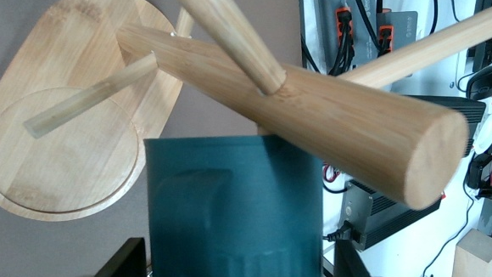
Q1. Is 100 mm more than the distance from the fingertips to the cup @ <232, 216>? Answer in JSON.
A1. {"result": true}

